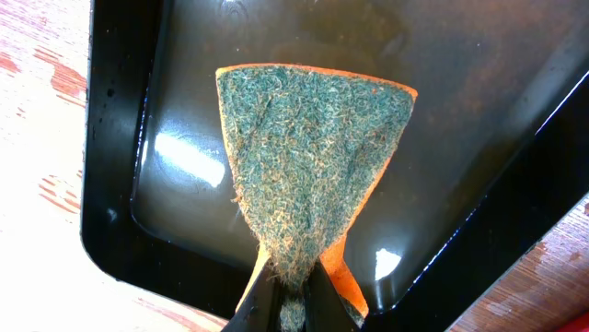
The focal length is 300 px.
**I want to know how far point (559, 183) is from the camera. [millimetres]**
115

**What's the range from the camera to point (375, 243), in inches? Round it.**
7

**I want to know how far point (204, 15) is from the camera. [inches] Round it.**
5

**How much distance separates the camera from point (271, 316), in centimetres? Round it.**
6

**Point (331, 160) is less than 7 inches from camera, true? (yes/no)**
Yes.

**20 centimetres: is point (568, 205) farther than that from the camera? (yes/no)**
No.

